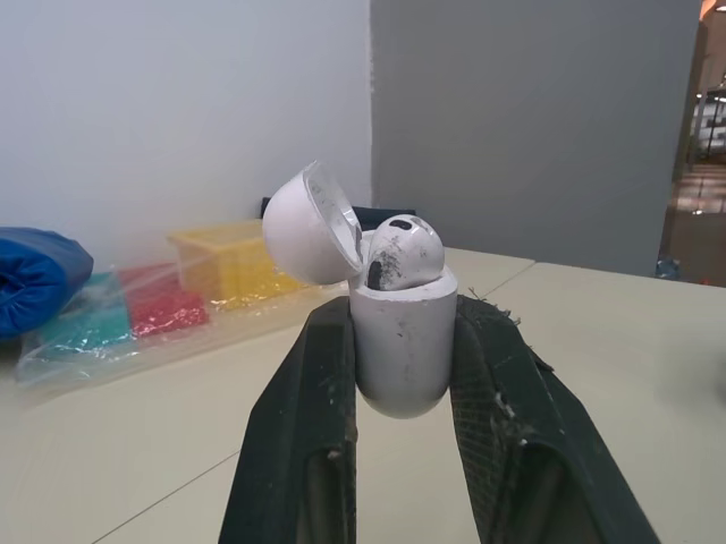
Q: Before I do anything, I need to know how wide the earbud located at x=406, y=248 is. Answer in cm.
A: 1.4
